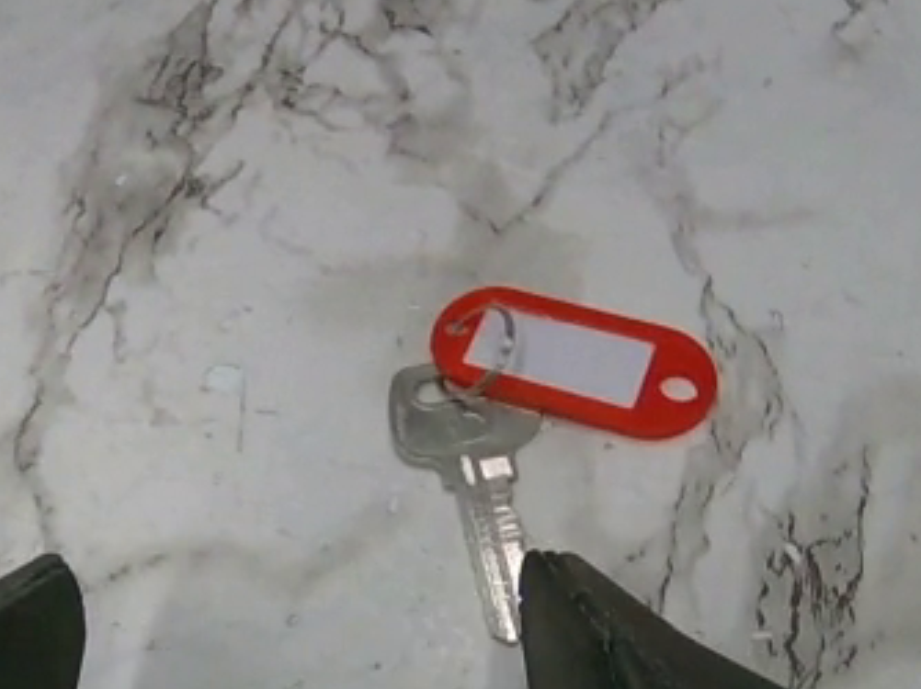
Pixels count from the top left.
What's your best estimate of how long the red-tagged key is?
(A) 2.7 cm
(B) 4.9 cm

(B) 4.9 cm

